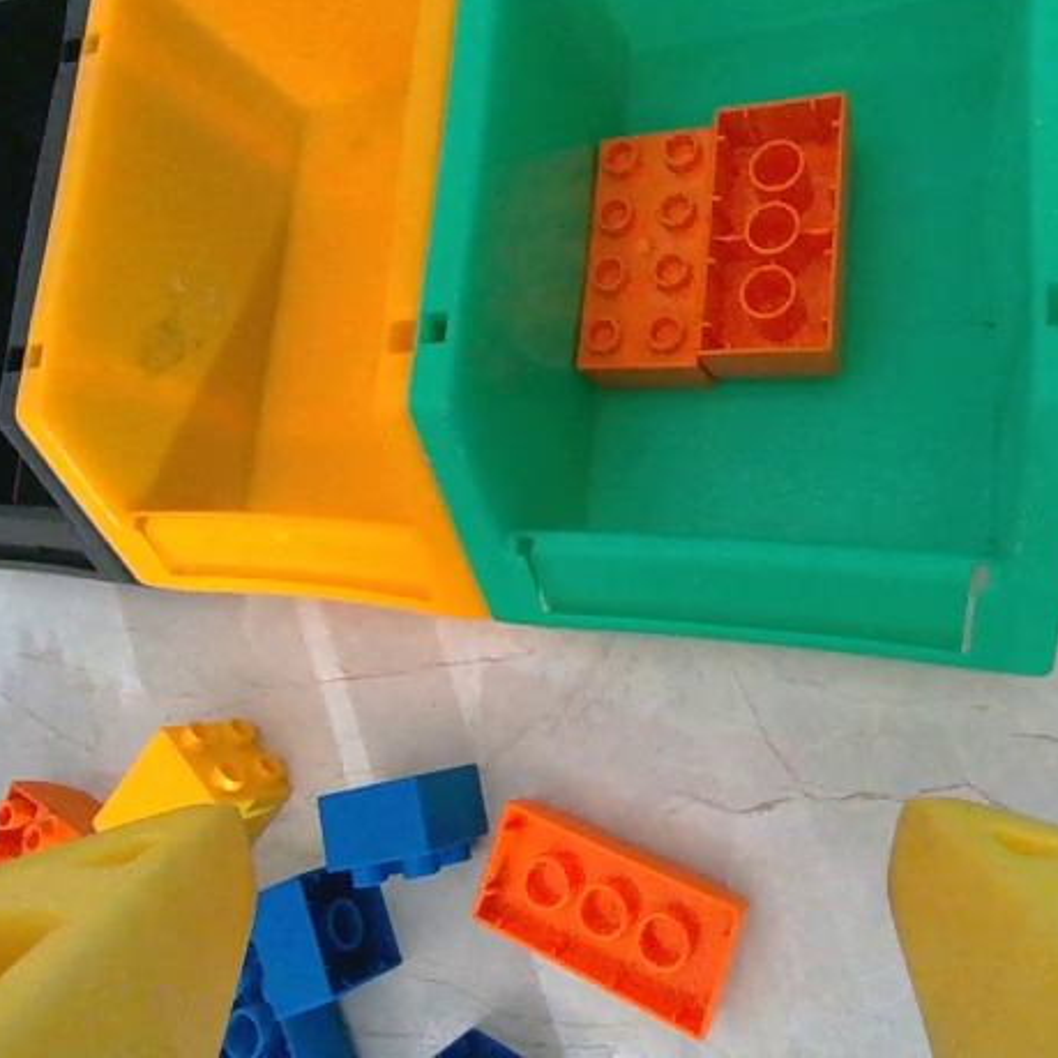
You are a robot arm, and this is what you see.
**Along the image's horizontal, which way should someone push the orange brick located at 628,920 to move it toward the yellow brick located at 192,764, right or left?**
left

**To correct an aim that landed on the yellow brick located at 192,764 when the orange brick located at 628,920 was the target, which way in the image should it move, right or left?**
right

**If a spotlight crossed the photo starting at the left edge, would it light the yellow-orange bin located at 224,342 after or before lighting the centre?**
before

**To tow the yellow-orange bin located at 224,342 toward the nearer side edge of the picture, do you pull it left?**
yes

